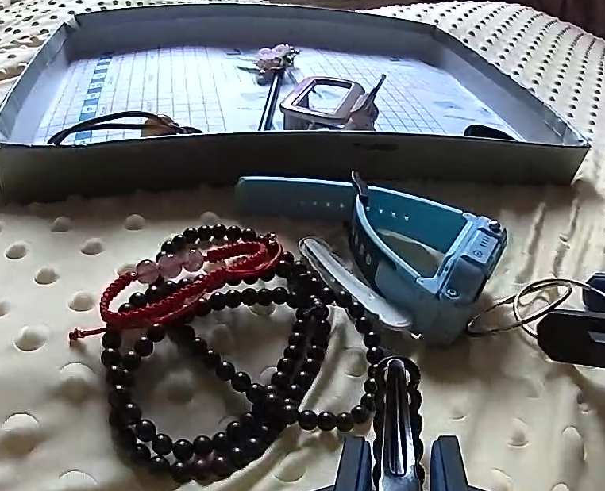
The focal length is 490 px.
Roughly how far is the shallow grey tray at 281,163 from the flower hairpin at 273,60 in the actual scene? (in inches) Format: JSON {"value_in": 6.2}
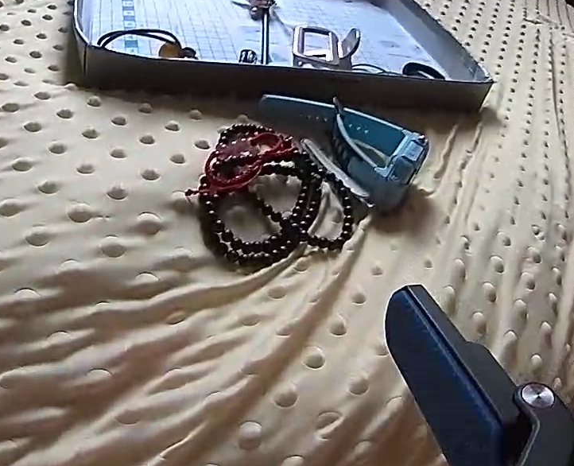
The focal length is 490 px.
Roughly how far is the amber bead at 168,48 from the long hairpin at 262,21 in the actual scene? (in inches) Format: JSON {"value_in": 5.5}
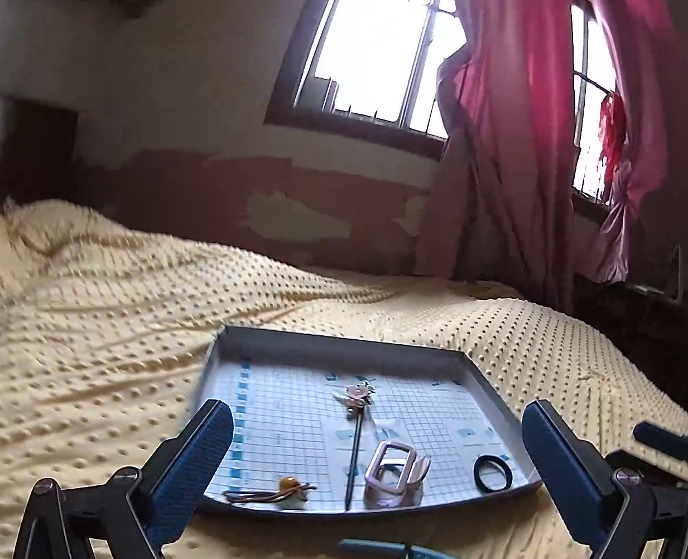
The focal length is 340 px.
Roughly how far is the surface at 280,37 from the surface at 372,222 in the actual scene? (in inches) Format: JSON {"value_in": 31.3}
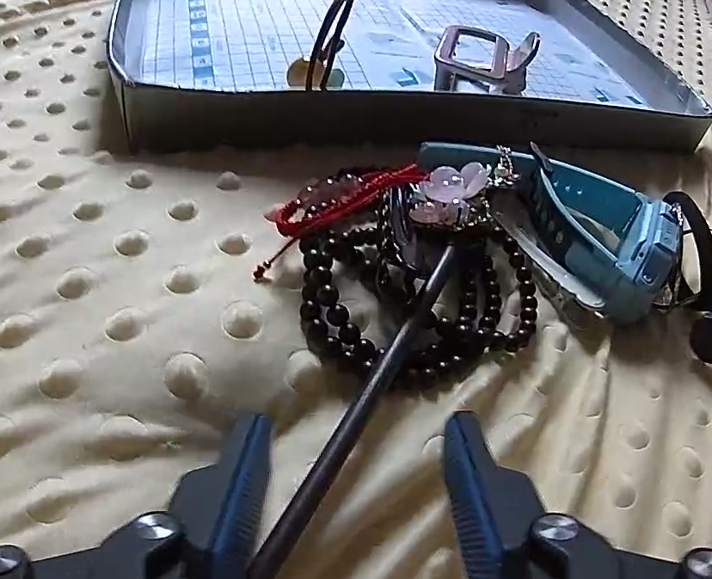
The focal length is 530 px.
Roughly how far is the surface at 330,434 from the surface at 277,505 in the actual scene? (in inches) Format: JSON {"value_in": 0.9}
